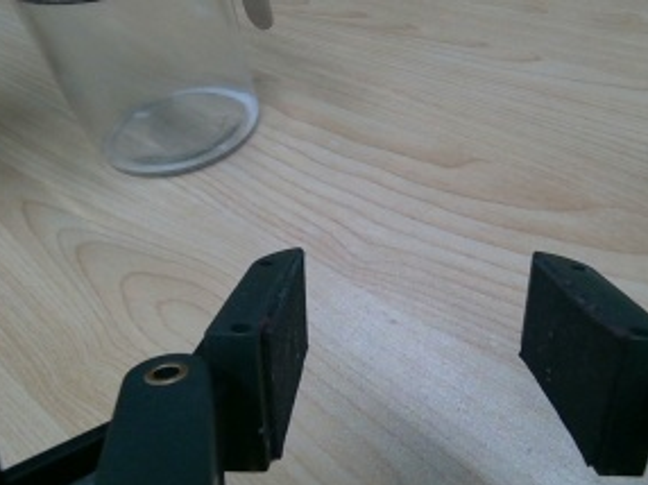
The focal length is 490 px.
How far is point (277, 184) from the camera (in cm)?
20.8
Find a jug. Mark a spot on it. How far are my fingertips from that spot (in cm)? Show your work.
Where the fingertips would meet: at (414, 300), depth ≈ 11.2 cm
Jug: at (143, 55), depth ≈ 18.1 cm
Ahead = object depth - fingertip depth = 18.1 - 11.2 = 6.9 cm
Right of the fingertips ≈ -9.4 cm
Down from the fingertips ≈ -8.7 cm
Total distance = sqrt(ahead^2 + right^2 + down^2) = sqrt(6.9^2 + (-9.4)^2 + (-8.7)^2) = 14.5 cm
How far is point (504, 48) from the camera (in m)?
0.272
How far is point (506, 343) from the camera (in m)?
0.152
